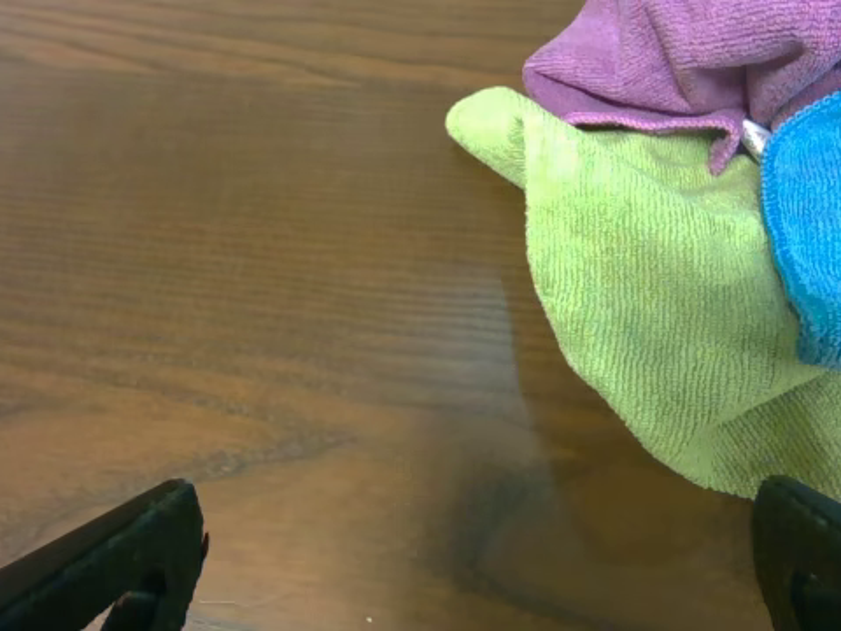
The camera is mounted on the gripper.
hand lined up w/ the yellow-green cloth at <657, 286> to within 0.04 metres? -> No.
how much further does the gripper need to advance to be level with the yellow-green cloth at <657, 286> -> 81 millimetres.
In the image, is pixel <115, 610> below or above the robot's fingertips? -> Below.
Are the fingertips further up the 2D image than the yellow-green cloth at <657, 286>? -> No.
